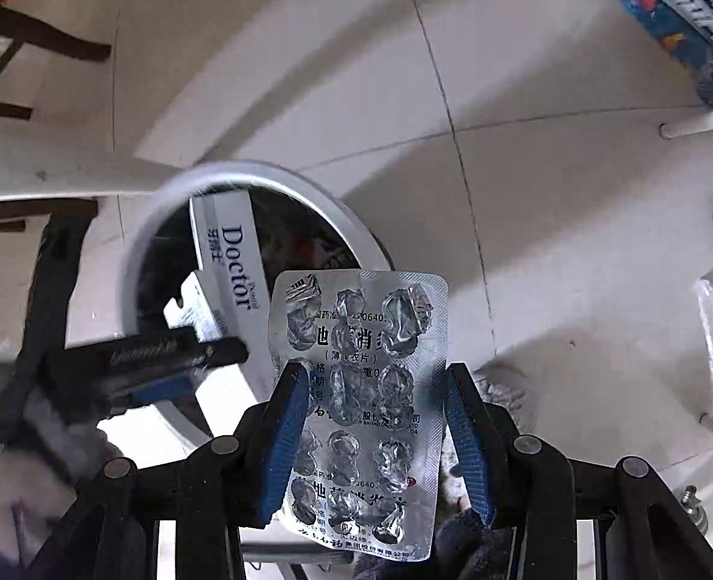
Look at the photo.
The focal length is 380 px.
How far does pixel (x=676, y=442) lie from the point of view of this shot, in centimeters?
I'd estimate 42.6 centimeters.

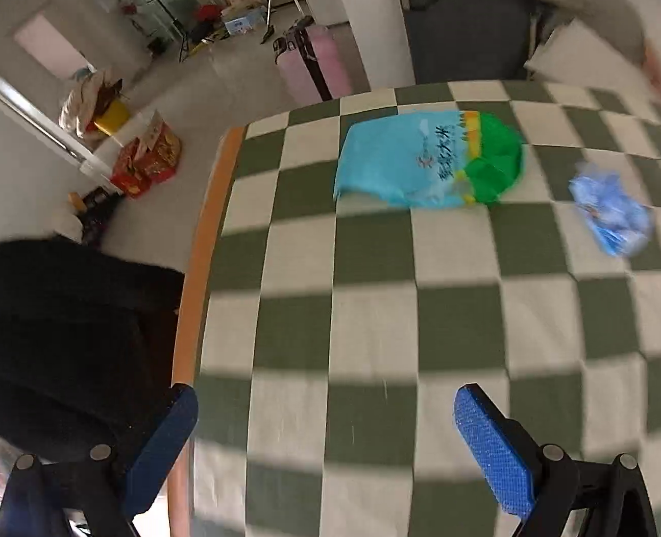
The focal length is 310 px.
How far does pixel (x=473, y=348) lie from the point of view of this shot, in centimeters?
I'd estimate 22.9 centimeters.

